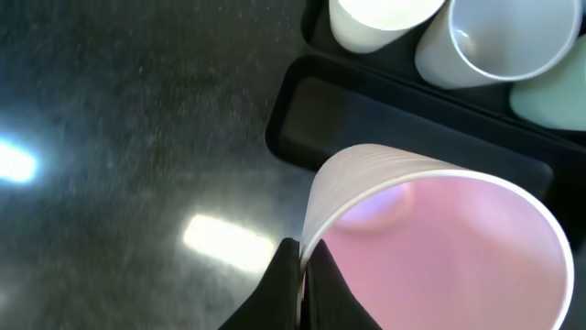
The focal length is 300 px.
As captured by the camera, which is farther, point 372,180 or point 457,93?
point 457,93

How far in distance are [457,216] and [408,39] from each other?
185 mm

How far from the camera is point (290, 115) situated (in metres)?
0.269

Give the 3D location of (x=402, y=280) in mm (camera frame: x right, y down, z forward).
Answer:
(54, 53, 138)

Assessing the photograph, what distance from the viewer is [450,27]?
18.1cm

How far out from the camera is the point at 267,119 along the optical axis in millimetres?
269

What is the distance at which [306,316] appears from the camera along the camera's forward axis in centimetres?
6.2

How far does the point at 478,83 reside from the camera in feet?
0.656

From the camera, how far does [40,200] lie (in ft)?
0.896

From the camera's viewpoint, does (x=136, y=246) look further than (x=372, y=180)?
Yes

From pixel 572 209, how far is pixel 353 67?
216 mm

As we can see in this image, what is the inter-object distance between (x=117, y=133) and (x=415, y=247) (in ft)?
0.860

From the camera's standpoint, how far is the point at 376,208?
167mm

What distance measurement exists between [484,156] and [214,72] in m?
0.255

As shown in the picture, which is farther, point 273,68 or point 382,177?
point 273,68

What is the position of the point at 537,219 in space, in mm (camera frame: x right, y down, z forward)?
(79, 17, 93)

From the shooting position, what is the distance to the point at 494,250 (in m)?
0.114

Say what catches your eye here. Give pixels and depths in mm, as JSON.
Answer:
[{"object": "pink cup", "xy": [430, 247], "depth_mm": 142}]
